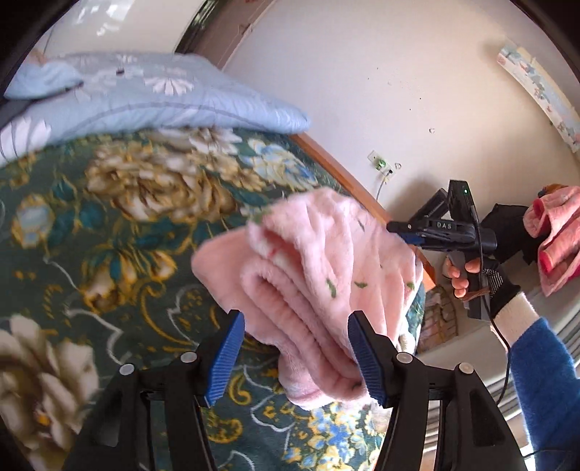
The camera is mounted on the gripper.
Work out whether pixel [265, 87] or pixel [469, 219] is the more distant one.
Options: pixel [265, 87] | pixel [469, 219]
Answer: pixel [265, 87]
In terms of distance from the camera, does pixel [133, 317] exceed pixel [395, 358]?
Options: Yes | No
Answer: Yes
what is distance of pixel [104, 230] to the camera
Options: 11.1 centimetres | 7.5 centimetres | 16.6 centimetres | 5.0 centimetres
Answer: 16.6 centimetres
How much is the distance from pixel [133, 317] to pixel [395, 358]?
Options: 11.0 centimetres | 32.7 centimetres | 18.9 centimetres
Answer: 18.9 centimetres
